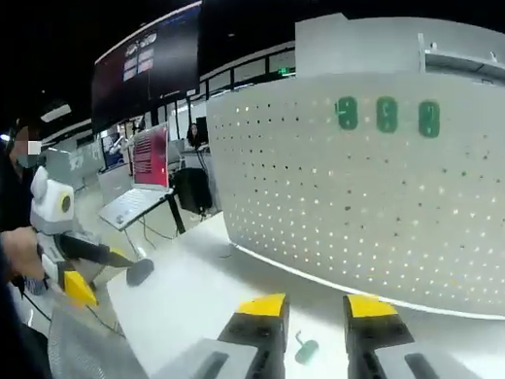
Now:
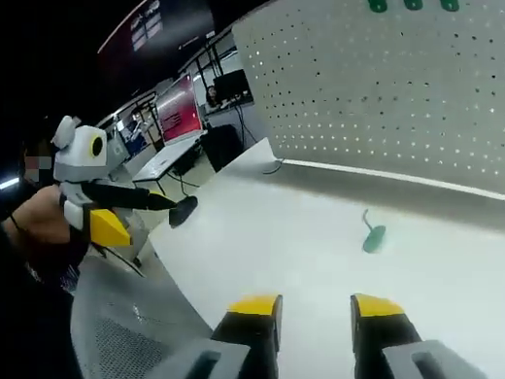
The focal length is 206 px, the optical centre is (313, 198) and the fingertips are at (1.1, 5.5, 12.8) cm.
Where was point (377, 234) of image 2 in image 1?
[308, 349]
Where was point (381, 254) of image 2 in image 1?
[310, 366]
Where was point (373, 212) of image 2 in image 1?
[307, 328]
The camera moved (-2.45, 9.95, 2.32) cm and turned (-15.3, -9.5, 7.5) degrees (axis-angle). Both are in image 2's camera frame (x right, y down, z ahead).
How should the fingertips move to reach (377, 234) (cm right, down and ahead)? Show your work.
Same point in image 1: (308, 349)
Lens distortion: too large to triangulate
Depth: about 27.2 cm
Right of the camera: about 8.9 cm
Down from the camera: about 4.9 cm
Offset = (right, down, depth) - fingertips = (8.9, 4.9, 27.2) - (1.1, 5.5, 12.8) = (7.8, -0.6, 14.4) cm
Is that point where the fingertips would close? no
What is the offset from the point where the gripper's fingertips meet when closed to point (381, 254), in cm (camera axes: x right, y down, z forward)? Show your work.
Same point in image 1: (310, 366)
Lens distortion: too large to triangulate
Depth: about 25.3 cm
Right of the camera: about 8.9 cm
Down from the camera: about 7.2 cm
Offset = (right, down, depth) - fingertips = (8.9, 7.2, 25.3) - (1.1, 5.5, 12.8) = (7.8, 1.7, 12.5) cm
Is that point where the fingertips would close? no
